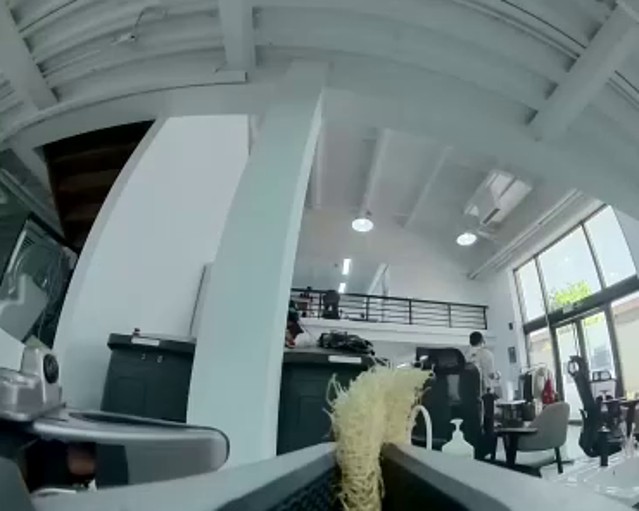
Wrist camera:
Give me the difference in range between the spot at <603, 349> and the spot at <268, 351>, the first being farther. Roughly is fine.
2.0 m
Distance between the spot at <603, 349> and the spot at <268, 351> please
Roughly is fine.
5.6 m
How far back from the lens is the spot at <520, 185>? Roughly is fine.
4.4 m
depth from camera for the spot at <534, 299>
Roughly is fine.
4.7 m
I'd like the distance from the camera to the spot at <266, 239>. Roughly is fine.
0.8 m
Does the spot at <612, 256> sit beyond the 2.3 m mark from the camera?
yes
